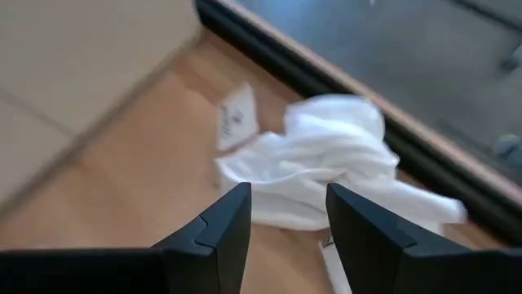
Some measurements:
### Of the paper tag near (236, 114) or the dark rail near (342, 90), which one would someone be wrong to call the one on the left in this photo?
the dark rail

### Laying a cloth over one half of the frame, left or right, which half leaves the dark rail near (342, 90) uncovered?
left

